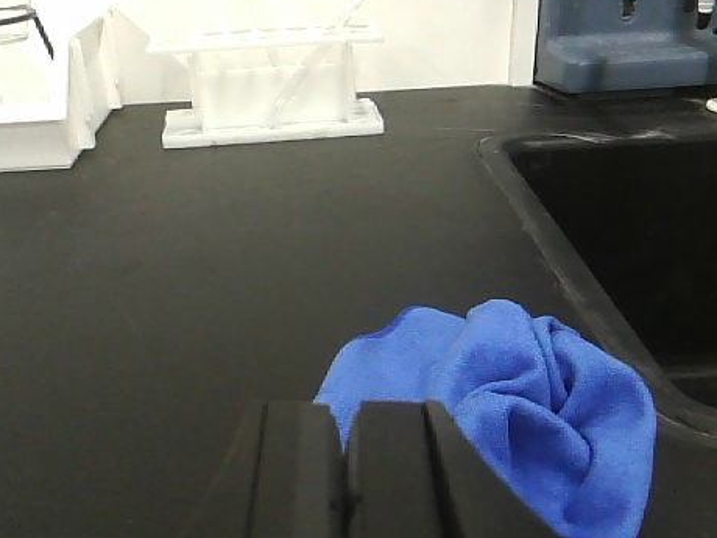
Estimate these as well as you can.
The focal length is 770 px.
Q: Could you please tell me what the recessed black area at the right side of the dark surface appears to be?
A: A sink basin
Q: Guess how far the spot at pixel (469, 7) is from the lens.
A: 85.8 cm.
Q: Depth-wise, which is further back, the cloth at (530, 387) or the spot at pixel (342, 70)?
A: The spot at pixel (342, 70).
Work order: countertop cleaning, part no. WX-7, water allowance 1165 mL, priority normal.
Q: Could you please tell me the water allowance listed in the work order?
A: 1165 mL
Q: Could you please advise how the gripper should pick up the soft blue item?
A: Pinch a raised fold gently
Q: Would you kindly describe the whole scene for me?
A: A crumpled blue cloth lies on a dark countertop, just beyond the dark gripper fingers at the bottom of the view. A black sink basin is set into the counter on the right. White objects stand along the back against a pale wall, with a blue-grey object at the upper right.
